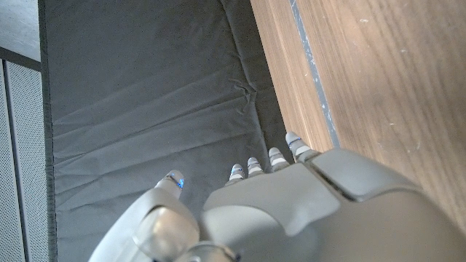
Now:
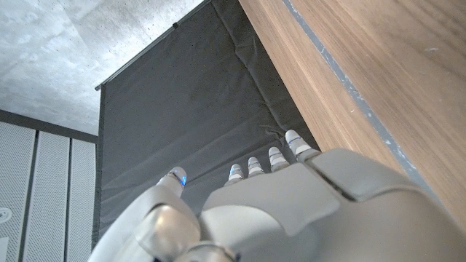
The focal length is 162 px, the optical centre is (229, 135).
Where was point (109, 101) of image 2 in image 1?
[52, 19]
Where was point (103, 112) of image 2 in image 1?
[44, 32]
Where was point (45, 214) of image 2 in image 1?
out of view
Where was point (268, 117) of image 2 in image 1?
[239, 71]
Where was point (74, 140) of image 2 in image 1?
[9, 64]
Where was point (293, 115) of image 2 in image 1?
[262, 73]
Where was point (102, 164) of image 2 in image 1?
[50, 97]
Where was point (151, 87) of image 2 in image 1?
[108, 11]
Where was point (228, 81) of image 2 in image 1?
[202, 22]
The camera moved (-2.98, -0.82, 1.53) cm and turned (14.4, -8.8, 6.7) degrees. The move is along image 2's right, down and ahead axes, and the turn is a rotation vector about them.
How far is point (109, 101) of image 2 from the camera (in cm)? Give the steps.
Match in image 1: (52, 19)
Lens distortion: small, but non-square pixels can throw off triangulation
Estimated depth ≈ 89.9 cm
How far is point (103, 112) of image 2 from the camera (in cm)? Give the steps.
Match in image 1: (44, 32)
Lens distortion: small, but non-square pixels can throw off triangulation
Estimated depth ≈ 89.3 cm
